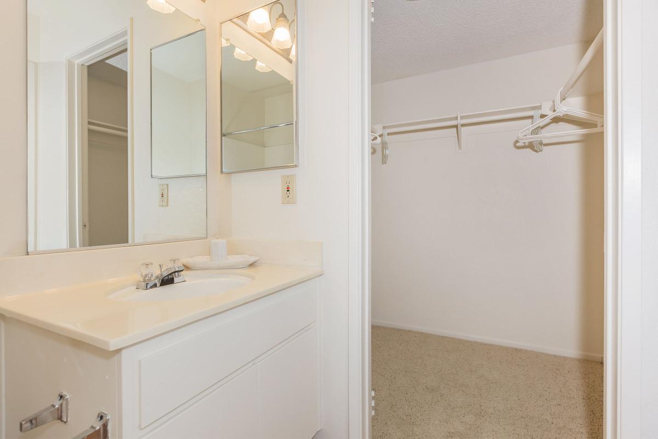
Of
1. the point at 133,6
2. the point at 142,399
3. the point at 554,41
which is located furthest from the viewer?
the point at 554,41

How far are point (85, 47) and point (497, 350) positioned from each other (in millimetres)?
3022

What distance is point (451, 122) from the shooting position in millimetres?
2514

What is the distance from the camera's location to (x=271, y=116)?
1448 mm

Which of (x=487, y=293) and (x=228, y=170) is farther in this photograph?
(x=487, y=293)

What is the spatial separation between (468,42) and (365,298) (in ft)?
6.88

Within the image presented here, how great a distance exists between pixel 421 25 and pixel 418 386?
2362 millimetres

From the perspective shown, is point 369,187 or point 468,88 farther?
point 468,88

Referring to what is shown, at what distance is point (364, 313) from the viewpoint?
1308 mm

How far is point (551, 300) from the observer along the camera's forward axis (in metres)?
2.33

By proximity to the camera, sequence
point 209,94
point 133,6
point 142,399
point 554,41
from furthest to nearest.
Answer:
point 554,41, point 209,94, point 133,6, point 142,399

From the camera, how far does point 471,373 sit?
2051 mm

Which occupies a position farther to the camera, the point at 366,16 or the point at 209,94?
the point at 209,94

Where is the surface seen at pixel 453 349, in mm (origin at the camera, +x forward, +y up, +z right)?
(2412, -1037, 989)

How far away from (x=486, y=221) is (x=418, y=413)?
1590mm

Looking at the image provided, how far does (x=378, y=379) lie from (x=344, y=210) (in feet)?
4.21

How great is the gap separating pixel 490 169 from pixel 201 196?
222cm

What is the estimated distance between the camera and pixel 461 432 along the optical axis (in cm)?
150

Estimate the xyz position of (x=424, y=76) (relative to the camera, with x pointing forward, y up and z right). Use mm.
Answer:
(2742, 1298, 861)

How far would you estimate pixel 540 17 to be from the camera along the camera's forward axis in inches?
76.7

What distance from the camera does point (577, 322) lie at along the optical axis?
2.26 meters

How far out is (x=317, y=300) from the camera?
1316 mm

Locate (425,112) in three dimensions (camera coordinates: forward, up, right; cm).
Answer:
(275, 97, 88)
